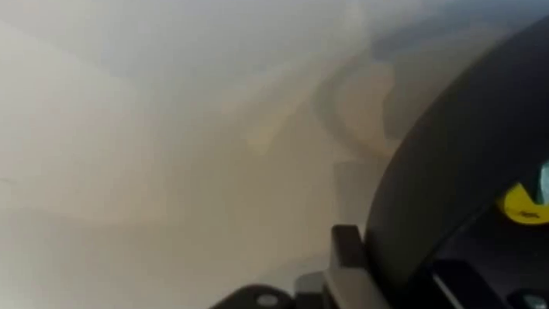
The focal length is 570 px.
Tell me: the surface at x=5, y=279 or the surface at x=464, y=1, which is nearer the camera?
The surface at x=464, y=1
Which is farther out, the surface at x=474, y=247 or the surface at x=452, y=126?
The surface at x=474, y=247
Report the depth value at the surface at x=286, y=217. Measure in inches.
8.8 inches
Please verify whether the lens is less than 4 inches from the surface at x=504, y=37. Answer yes or no.
No
Looking at this photo, what's the depth of the surface at x=146, y=145? Measure in inches.
7.8 inches
Judging from the image, how far is the surface at x=474, y=247 from the surface at x=504, y=37? Measure in inches.
2.8 inches
Kindly provide the distance between the surface at x=452, y=126 and the surface at x=286, y=217. Measure in inches.
4.5 inches
